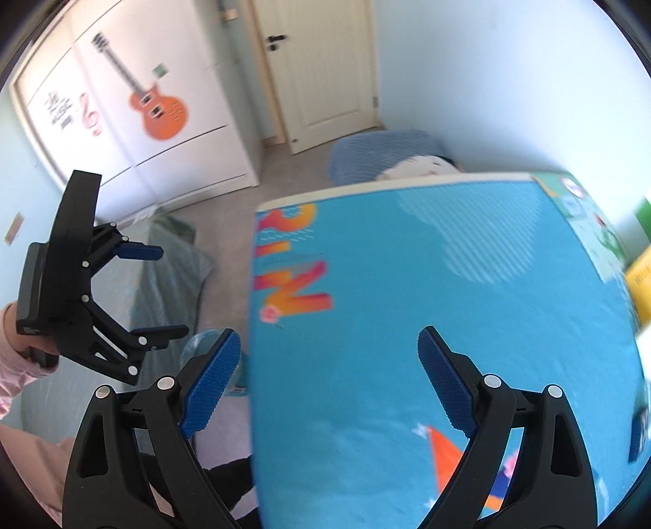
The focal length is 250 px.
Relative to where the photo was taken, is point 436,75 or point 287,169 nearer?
point 436,75

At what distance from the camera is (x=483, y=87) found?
0.554 m

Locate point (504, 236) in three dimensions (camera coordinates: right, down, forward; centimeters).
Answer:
(24.4, -4.1, 28.4)

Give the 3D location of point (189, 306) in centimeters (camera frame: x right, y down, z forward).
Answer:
(-66.6, 19.4, 105.2)

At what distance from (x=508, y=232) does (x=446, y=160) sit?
0.494 meters

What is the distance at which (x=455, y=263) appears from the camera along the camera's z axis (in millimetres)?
274

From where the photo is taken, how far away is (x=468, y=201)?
0.326 m

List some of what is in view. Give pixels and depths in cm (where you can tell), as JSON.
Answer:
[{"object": "door", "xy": [321, 68], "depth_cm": 134.5}, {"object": "guitar wardrobe", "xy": [134, 109]}, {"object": "blue desk mat", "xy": [407, 285], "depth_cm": 26.8}, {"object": "green bed", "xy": [171, 268], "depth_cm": 96.3}]

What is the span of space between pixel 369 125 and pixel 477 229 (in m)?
1.970

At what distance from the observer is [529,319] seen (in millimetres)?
218

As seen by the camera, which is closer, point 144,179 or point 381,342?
point 381,342

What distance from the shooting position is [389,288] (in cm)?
26.8

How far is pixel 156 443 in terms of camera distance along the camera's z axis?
0.041 metres

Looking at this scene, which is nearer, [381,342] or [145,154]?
[381,342]

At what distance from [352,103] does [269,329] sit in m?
1.975

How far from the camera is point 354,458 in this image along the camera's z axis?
0.580 ft

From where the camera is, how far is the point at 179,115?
43.68 inches

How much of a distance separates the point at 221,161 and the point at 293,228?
4.739 feet
